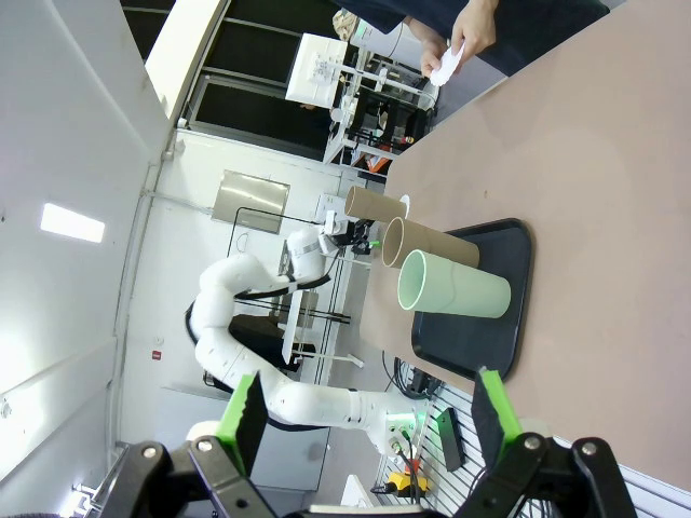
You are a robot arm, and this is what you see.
Need the closer of the black tray and the bright strip ceiling light to the camera. the black tray
Looking at the cup at pixel [435, 285], how wide is it? about 7.3 centimeters
Distance of the bright strip ceiling light at pixel [58, 220] relative to the cup at pixel [435, 285]? about 269.9 centimeters
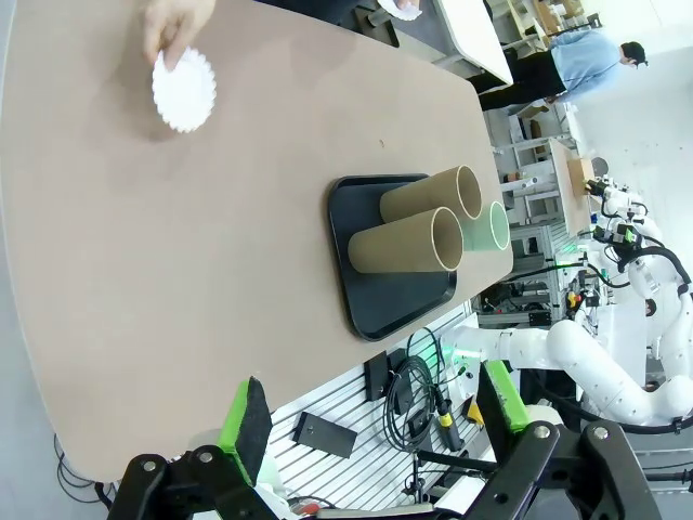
Need the closer of the tan cup at pixel [422, 243] and the mint cup at pixel [487, 233] to the camera. the tan cup
Looking at the tan cup at pixel [422, 243], how wide is it? about 7.4 centimeters
Distance of the mint cup at pixel [487, 233] relative to the tan cup at pixel [422, 243]? about 20.6 centimeters
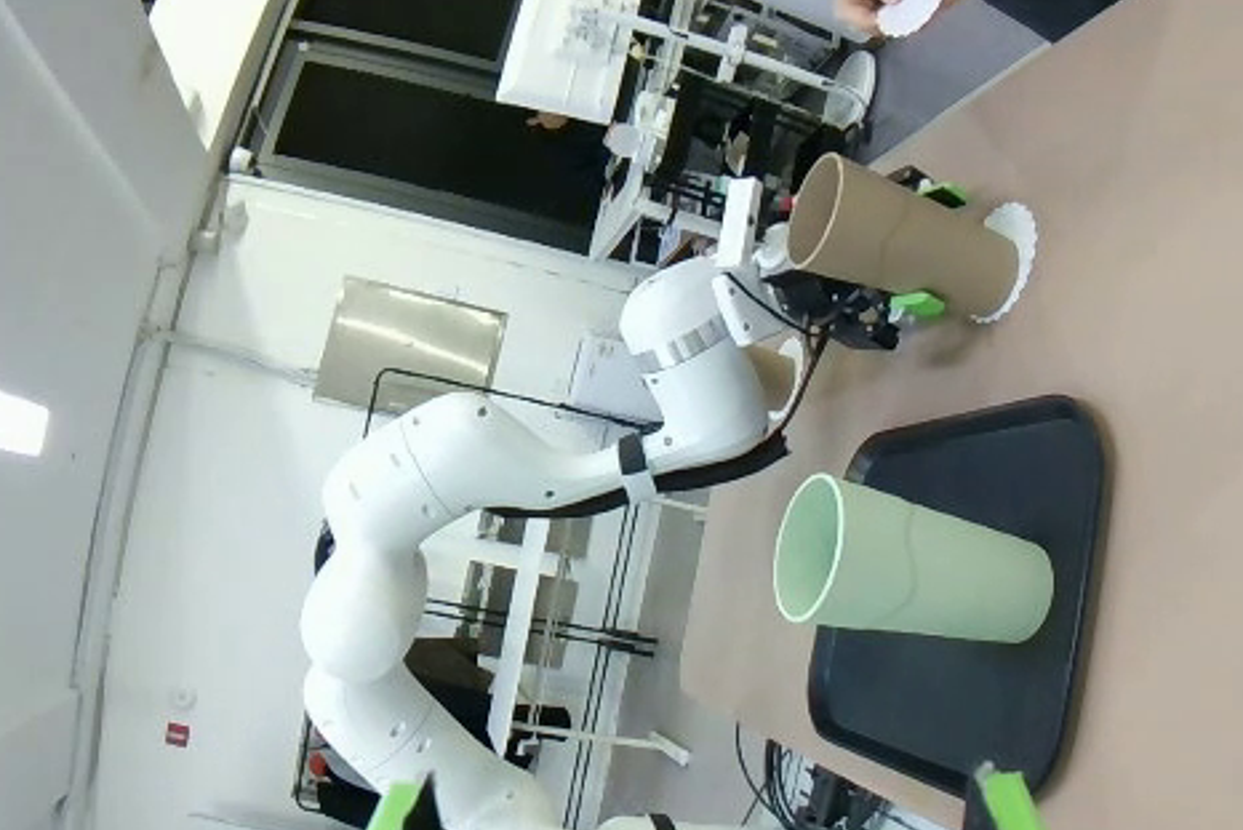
Looking at the mint cup, how wide is it? about 7.2 centimeters
